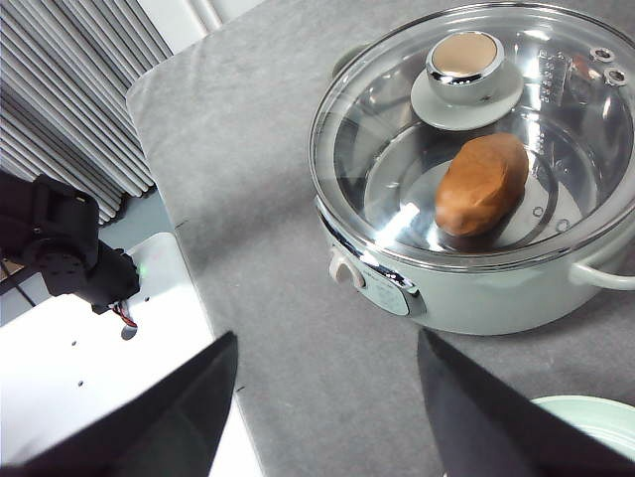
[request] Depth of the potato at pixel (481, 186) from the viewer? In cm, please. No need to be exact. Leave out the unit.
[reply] 33
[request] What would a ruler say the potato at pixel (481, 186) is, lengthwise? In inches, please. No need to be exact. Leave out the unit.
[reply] 3
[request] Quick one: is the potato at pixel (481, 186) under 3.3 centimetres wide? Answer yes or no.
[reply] no
